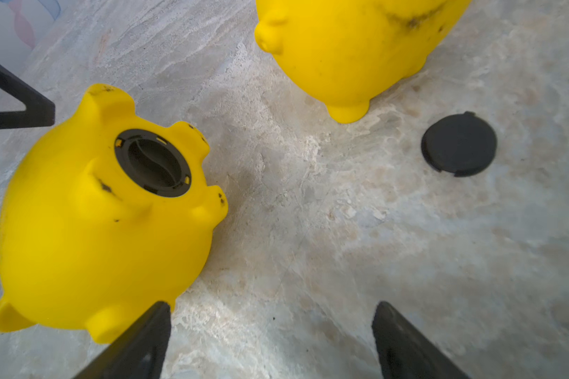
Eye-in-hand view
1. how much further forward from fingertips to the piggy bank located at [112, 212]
It's 1.8 centimetres.
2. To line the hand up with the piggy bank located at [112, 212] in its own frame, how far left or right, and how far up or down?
The sideways and vertical offset from the gripper's axis to the piggy bank located at [112, 212] is 6.7 centimetres to the left and 3.4 centimetres up.
